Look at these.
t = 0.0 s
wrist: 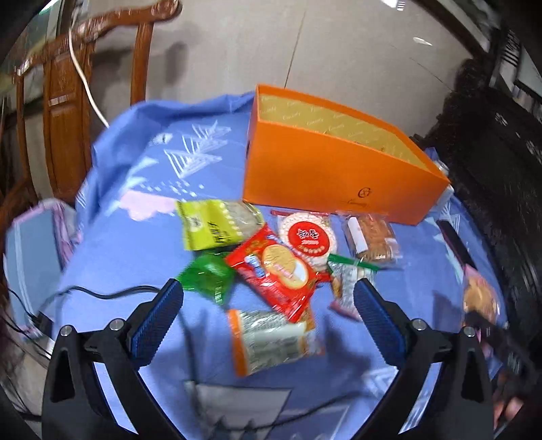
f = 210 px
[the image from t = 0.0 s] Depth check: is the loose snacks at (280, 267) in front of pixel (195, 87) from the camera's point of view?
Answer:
yep
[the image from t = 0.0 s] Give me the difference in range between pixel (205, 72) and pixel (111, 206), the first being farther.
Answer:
18.5 cm
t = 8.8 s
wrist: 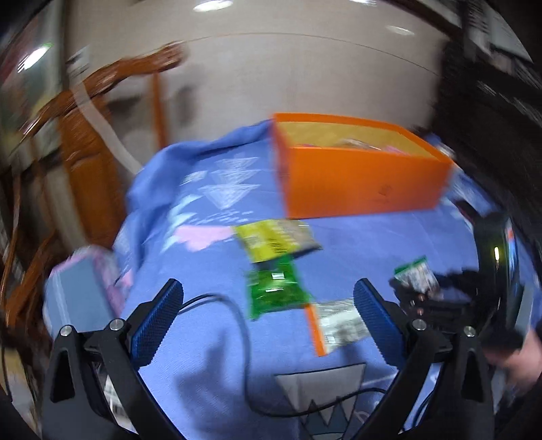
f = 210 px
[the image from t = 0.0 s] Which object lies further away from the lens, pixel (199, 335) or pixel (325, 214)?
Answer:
pixel (325, 214)
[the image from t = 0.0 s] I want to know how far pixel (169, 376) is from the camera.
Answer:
12.4 cm
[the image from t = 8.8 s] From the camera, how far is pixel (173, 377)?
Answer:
14.8 cm
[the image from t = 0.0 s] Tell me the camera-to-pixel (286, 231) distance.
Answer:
23.7 cm
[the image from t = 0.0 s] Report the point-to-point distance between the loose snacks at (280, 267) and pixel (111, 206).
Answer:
23.4 cm
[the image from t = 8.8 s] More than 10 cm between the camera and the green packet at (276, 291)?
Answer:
yep
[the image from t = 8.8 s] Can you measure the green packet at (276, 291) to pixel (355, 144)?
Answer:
31.4 cm
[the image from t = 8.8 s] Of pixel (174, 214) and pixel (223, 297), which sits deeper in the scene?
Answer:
pixel (174, 214)
